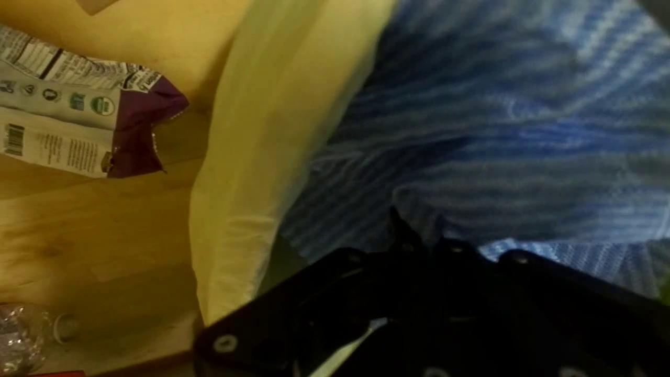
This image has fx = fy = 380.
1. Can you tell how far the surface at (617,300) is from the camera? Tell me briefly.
From where the picture was taken, the surface at (617,300) is about 10 centimeters away.
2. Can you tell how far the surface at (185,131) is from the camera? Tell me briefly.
From where the picture was taken, the surface at (185,131) is about 31 centimeters away.
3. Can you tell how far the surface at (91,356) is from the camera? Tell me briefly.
From where the picture was taken, the surface at (91,356) is about 45 centimeters away.
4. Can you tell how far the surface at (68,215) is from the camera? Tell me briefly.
From where the picture was taken, the surface at (68,215) is about 33 centimeters away.
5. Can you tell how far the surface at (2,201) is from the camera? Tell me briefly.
From where the picture was taken, the surface at (2,201) is about 31 centimeters away.
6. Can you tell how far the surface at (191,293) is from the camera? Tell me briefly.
From where the picture was taken, the surface at (191,293) is about 43 centimeters away.
